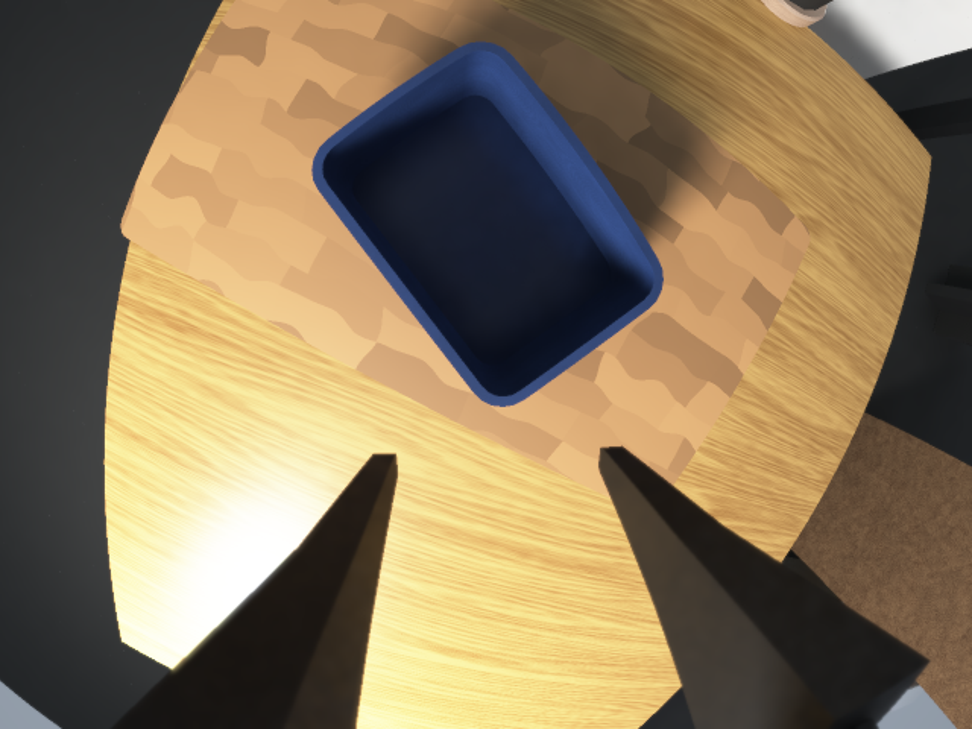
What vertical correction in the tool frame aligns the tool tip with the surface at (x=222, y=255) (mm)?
That's 60mm up, gripper frame.

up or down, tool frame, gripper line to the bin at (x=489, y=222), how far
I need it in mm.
Offset is 74mm up.

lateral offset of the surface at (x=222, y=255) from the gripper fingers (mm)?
For the surface at (x=222, y=255): 190mm left.

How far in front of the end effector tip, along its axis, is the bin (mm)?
191mm along the approach axis.

